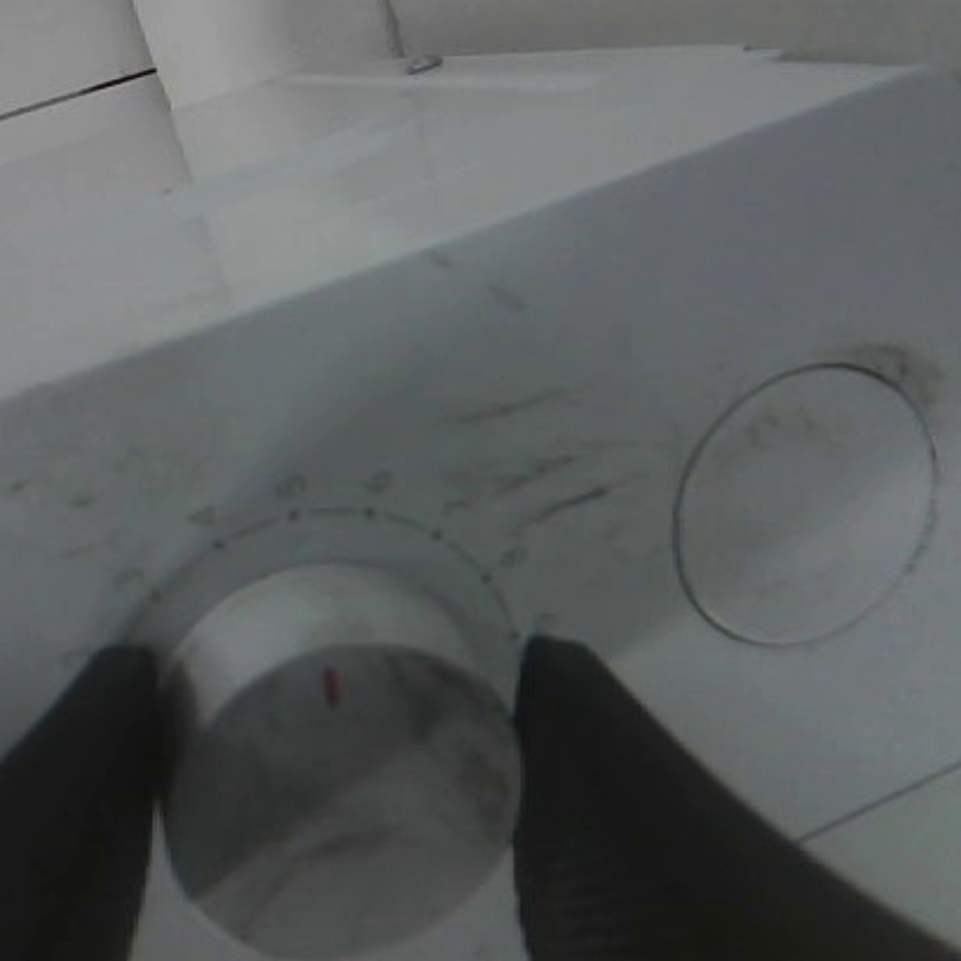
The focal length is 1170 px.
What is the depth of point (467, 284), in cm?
12.2
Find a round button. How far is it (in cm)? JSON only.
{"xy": [807, 495], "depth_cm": 14.0}
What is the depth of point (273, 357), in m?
0.118
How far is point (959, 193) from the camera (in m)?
0.135
